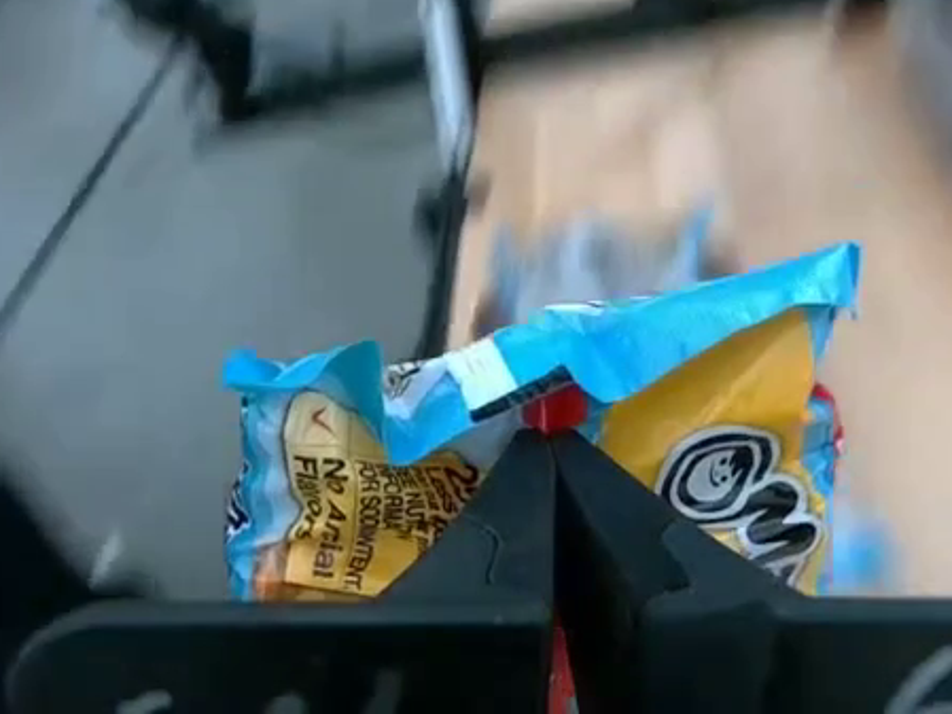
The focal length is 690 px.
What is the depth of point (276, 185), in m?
1.943
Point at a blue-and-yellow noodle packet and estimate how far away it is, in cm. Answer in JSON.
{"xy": [374, 437], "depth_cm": 10.5}
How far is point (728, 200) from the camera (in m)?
0.466
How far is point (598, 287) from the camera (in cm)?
45.1
